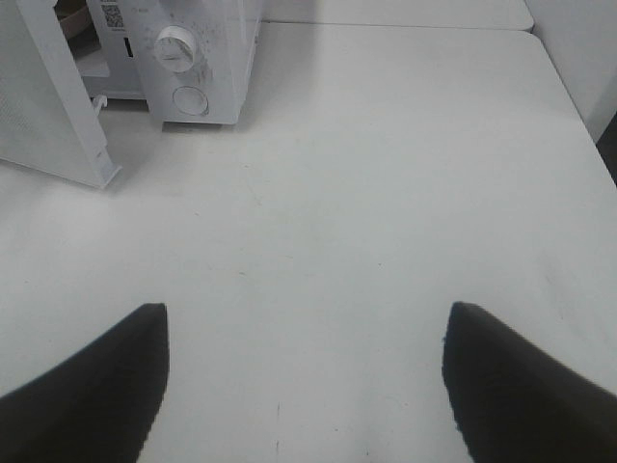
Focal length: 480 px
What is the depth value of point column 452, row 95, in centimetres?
The depth at point column 452, row 95 is 58.8 centimetres.

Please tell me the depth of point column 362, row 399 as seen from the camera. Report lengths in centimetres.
From the lens, point column 362, row 399 is about 35.3 centimetres away.

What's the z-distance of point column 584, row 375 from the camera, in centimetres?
Looking through the camera, point column 584, row 375 is about 36.8 centimetres away.

